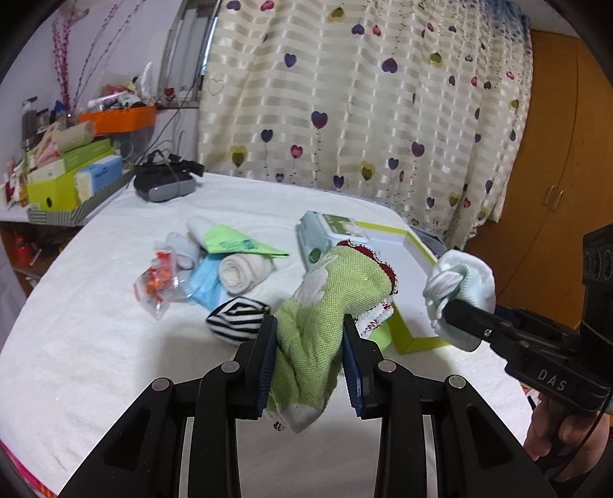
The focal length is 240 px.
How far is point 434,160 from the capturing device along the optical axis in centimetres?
81.5

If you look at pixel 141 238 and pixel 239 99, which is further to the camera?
pixel 239 99

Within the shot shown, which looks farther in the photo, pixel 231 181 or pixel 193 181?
pixel 231 181

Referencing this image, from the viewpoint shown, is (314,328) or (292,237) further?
(292,237)

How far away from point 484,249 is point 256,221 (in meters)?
1.077

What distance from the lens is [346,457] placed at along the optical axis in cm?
15.3

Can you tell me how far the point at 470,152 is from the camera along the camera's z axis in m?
0.787

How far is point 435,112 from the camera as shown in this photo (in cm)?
70.3

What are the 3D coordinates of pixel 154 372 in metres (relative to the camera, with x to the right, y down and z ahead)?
(-0.146, 0.108, 0.174)

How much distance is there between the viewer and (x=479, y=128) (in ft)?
2.341

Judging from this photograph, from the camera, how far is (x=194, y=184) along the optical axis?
0.490 meters

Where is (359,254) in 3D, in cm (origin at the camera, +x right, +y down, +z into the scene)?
(2.9, -0.3, 12.9)

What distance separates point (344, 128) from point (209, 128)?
0.425 meters

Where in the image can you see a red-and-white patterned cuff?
(377, 259)

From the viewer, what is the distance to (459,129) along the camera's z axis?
0.718 m

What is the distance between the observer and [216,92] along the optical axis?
50.8 centimetres

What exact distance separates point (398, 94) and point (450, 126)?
0.286 meters

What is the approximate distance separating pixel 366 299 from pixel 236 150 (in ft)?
2.355
